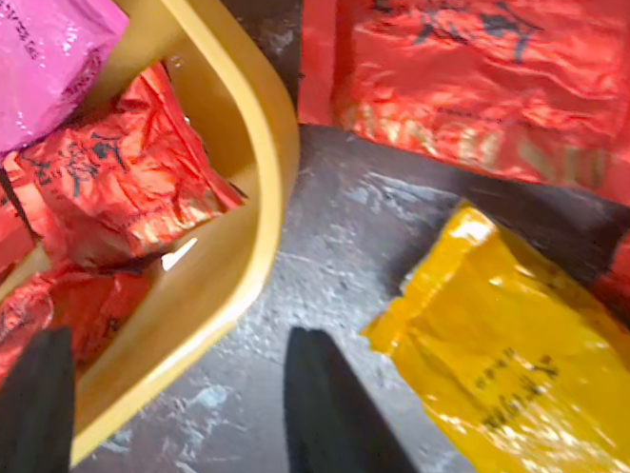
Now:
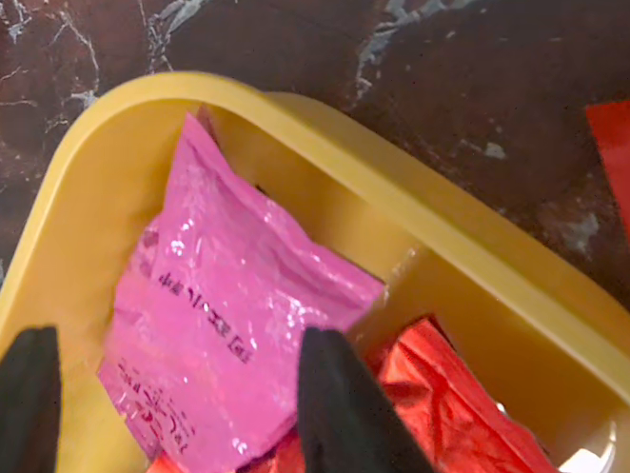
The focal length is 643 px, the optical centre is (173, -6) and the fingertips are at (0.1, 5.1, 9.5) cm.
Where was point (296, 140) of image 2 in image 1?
out of view
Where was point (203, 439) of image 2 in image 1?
out of view
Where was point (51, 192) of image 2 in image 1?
out of view
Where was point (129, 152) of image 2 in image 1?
out of view
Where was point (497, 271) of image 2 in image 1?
[210, 42]
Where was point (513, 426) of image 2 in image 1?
[193, 135]
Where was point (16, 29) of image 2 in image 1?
out of view
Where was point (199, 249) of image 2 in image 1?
out of view
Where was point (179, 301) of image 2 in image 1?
out of view
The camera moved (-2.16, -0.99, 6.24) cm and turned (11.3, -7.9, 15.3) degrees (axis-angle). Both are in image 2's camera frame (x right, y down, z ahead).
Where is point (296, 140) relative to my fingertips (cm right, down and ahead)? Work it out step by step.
Same point in image 1: out of view, so can't triangulate
Estimated depth ≈ 13.4 cm
Right of the camera ≈ 2.6 cm
Down from the camera ≈ 2.8 cm
From the fingertips = (right, down, depth) − fingertips = (2.6, 2.8, 13.4) − (0.1, 5.1, 9.5) = (2.5, -2.3, 3.9) cm
If I closed now, would that point be between the fingertips? no
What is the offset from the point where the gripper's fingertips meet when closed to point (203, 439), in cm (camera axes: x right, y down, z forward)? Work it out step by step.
Same point in image 1: out of view, so can't triangulate
Estimated depth ≈ 18.0 cm
Right of the camera ≈ 0.8 cm
Down from the camera ≈ 11.6 cm
From the fingertips = (right, down, depth) − fingertips = (0.8, 11.6, 18.0) − (0.1, 5.1, 9.5) = (0.7, 6.5, 8.5) cm
If I closed now, would that point be between the fingertips? no
